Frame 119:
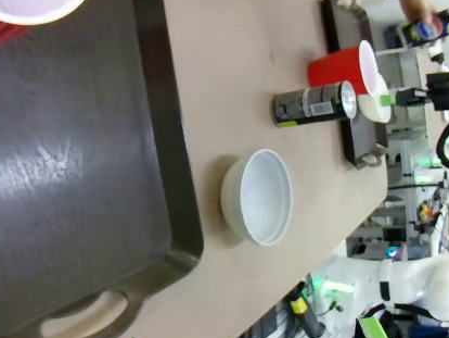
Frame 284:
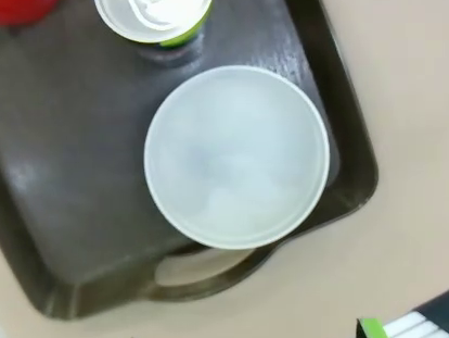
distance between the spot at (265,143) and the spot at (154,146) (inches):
2.8
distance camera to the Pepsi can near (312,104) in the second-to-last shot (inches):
20.1
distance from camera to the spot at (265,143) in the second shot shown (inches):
9.9
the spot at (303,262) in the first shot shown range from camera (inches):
24.2
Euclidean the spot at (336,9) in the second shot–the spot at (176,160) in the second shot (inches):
6.9
